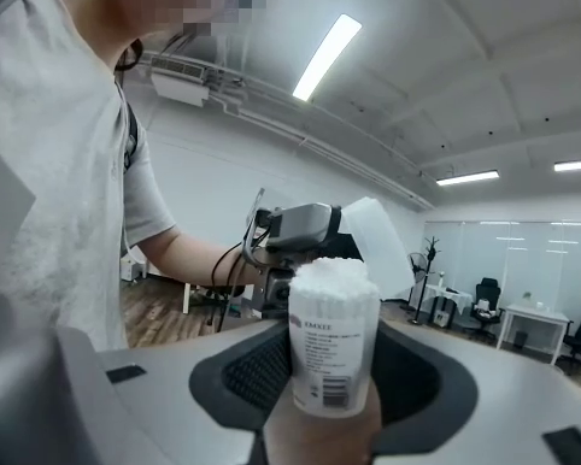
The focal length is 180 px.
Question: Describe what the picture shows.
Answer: A gripper with dark jaws holds a labelled cylindrical container with a white top, while a person in a light T-shirt stands at the left in a room with white desks, office chairs and ceiling lights.

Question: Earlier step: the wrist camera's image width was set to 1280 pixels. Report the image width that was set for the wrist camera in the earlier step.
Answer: 1280 pixels

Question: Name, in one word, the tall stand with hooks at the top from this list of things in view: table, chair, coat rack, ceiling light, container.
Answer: Rack

Question: Measure the point at <230, 241> to the cotton swab container seen at <333, 345>, straight line.
Answer: That's roughly 3.00 metres.

Question: How far back from the lens is the point at <471, 276>?
Answer: About 2.48 metres.

Question: How far is the cotton swab container seen at <333, 345> from where the picture was taken?
Answer: I'd say 0.07 metres.

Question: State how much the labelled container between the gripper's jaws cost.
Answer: The photo doesn't show what the container cost, so I can't tell.

